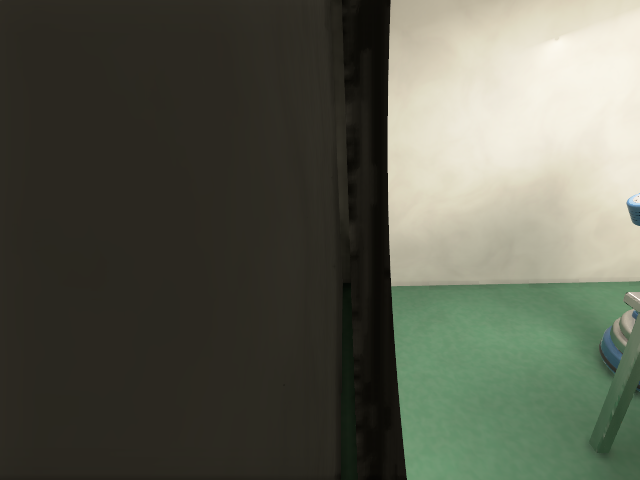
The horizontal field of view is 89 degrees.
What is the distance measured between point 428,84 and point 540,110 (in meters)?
0.843

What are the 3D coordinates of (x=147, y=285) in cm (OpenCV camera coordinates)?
(-6.6, 1.7, 12.5)

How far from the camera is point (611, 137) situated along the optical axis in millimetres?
2411

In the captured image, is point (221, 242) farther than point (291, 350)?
No

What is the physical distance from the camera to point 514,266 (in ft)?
9.440

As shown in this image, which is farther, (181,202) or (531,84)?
(531,84)

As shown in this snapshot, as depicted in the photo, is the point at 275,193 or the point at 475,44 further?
the point at 475,44

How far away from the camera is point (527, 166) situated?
8.314 ft

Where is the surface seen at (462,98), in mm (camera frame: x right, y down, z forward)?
(1042, -1034, 2377)

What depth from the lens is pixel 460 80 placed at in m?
2.332

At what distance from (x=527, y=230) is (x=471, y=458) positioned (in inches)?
75.49

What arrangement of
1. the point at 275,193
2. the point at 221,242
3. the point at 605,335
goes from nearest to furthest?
the point at 221,242 → the point at 275,193 → the point at 605,335

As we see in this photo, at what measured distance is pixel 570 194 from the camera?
8.518ft

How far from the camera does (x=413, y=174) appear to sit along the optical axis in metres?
2.619

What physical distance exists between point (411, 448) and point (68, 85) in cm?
196.8

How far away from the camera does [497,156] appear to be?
8.267 feet

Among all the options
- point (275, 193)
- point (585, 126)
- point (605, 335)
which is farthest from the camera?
point (585, 126)

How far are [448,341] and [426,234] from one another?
916 mm

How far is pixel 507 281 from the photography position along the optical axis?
294.0 centimetres

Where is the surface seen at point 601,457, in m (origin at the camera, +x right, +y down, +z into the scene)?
(1.334, 1.030, 1.540)

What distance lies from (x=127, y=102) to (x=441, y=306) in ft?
9.412

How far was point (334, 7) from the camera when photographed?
2277 mm

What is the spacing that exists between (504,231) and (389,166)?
1141mm
